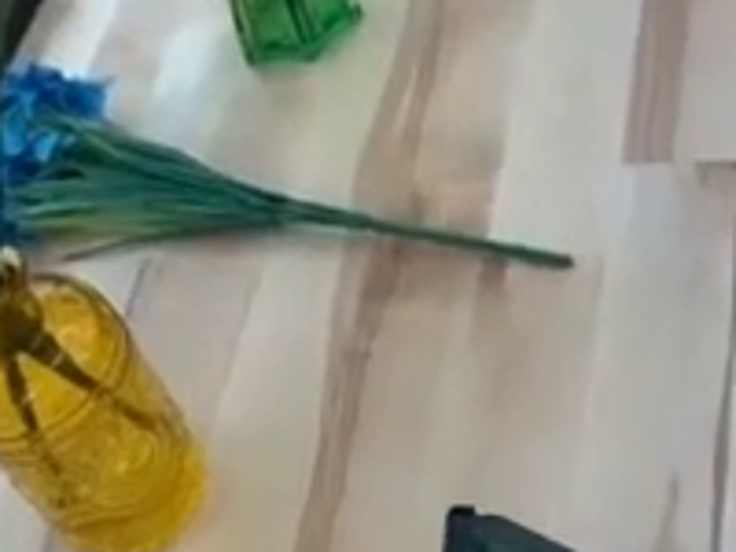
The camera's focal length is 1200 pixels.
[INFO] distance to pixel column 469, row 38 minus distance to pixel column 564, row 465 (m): 0.139
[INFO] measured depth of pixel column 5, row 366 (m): 0.359
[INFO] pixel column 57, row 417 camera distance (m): 0.369
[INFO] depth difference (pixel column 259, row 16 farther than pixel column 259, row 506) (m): 0.135
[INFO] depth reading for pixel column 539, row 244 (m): 0.472
